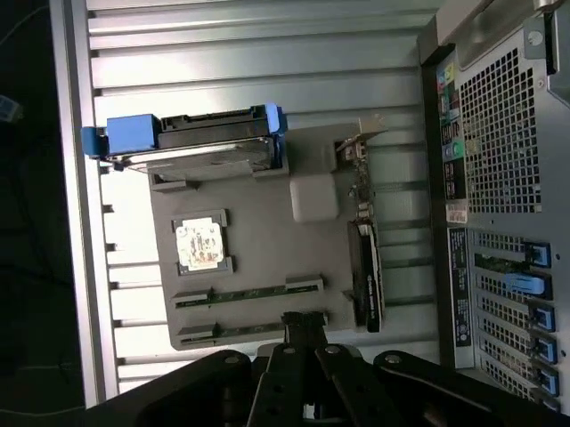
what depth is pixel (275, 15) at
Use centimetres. about 35.8 cm
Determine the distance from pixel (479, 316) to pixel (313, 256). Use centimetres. about 16.6 cm
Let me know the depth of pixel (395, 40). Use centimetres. about 35.9 cm
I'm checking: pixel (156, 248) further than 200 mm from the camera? yes
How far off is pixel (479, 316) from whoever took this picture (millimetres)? about 329 mm
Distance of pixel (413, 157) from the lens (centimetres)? about 36.1 cm
